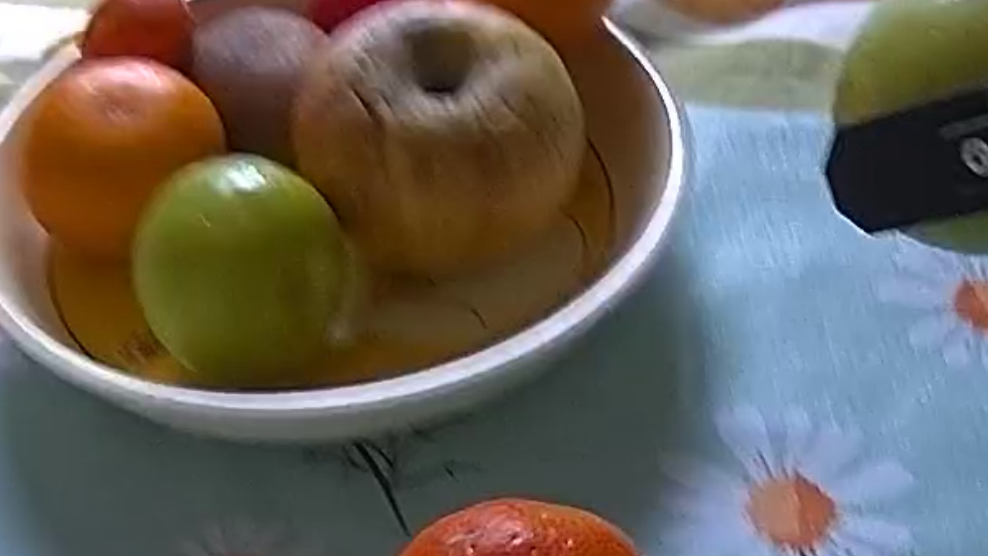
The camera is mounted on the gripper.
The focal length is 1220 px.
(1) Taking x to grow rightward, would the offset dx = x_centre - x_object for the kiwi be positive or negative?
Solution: Positive
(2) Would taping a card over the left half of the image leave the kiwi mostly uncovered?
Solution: No
